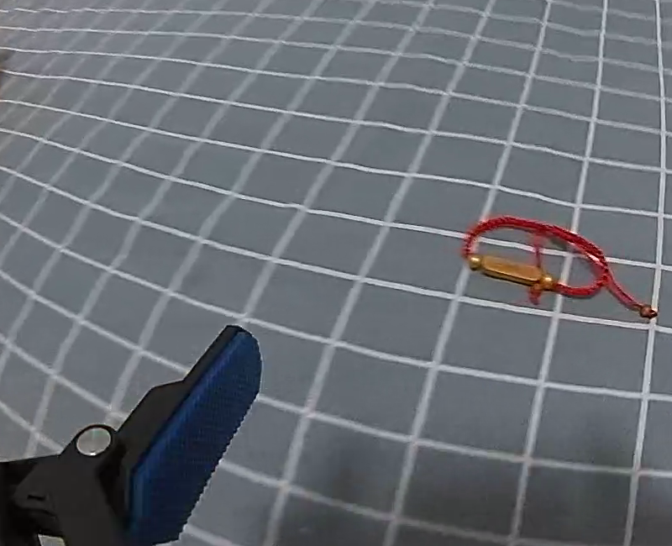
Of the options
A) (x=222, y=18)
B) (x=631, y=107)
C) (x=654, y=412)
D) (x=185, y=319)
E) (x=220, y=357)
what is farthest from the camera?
(x=222, y=18)

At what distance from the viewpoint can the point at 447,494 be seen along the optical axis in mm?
207

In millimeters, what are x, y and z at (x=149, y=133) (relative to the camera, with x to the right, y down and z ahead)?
(-142, -95, 357)

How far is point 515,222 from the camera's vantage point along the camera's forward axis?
0.263 m

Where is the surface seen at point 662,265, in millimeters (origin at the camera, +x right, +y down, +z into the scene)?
(171, 1, 236)

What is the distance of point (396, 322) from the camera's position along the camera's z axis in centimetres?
25.2

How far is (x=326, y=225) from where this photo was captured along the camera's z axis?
0.950 ft

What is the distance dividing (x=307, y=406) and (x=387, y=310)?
0.062m

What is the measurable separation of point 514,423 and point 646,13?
0.374 m

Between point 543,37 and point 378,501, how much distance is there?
346 millimetres

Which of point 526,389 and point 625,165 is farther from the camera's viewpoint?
point 625,165

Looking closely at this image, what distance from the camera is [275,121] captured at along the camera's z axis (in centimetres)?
34.2

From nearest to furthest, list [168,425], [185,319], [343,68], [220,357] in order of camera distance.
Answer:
1. [168,425]
2. [220,357]
3. [185,319]
4. [343,68]

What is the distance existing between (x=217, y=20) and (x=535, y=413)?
40.9cm

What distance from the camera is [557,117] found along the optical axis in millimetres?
304

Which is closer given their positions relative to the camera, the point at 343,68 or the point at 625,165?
the point at 625,165

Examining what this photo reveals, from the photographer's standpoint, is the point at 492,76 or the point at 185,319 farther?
the point at 492,76

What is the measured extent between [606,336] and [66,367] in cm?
29.1

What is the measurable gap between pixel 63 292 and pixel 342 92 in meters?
0.231

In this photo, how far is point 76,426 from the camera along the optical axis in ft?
0.827

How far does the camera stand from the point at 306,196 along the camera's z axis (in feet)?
0.996

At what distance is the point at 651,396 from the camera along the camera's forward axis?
0.670ft

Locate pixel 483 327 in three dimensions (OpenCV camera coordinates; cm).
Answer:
(6.9, 2.7, 24.1)
